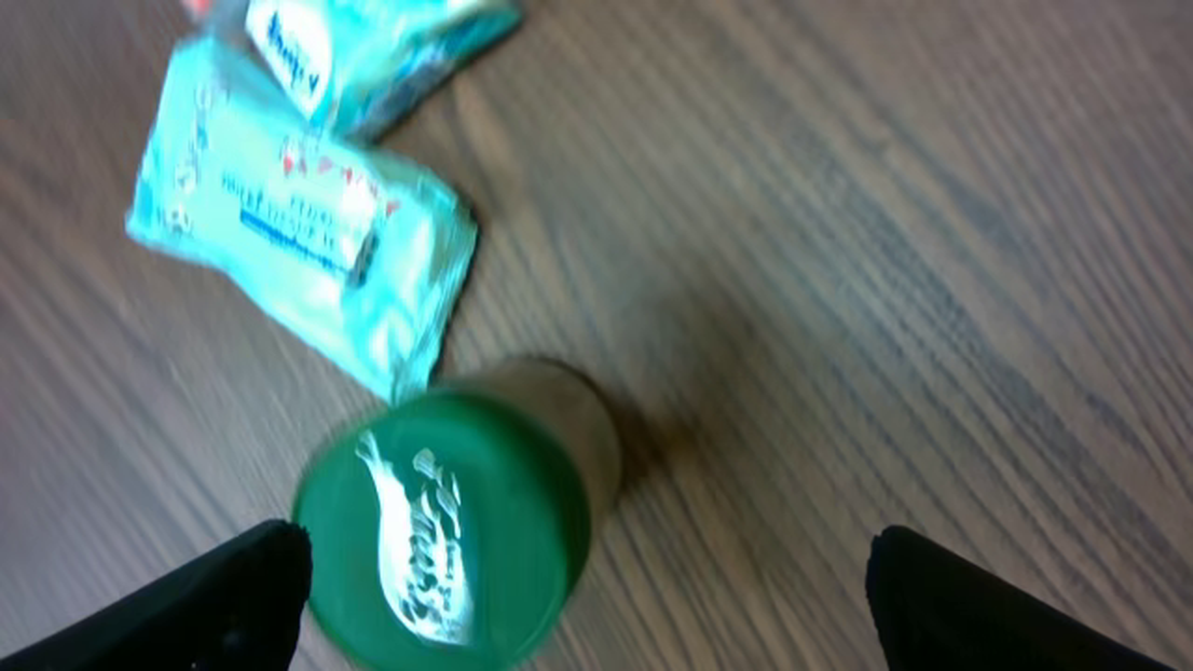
Prompt: A hand reaching in from which edge of the photo is less likely to knock the teal packet at (329, 222), left or right?
Response: Right

Prompt: With one ping from a sonar on the camera, would it pick up the echo off the green lid after the one off the teal packet at (329, 222)?
Response: No

Prompt: If the photo is revealed on screen with an upward wipe, which of the teal packet at (329, 222) or the green lid shows up first?
Response: The green lid

Prompt: Is it true that the green lid is closer to the camera than the teal packet at (329, 222)?
Response: Yes

